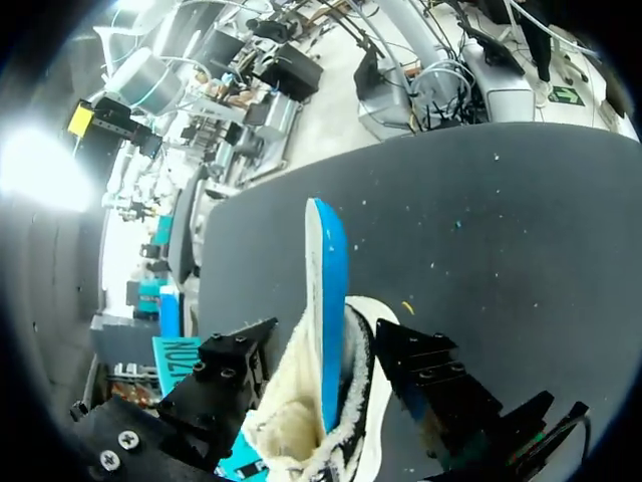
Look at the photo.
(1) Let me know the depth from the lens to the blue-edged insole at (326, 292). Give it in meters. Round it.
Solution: about 0.08 m
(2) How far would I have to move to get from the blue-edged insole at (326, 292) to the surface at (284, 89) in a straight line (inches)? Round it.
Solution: about 84 in
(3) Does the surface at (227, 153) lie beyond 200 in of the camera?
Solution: no
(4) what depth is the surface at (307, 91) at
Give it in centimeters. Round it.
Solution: about 160 cm
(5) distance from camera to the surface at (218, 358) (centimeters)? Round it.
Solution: about 7 cm
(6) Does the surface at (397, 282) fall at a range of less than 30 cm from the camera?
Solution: yes
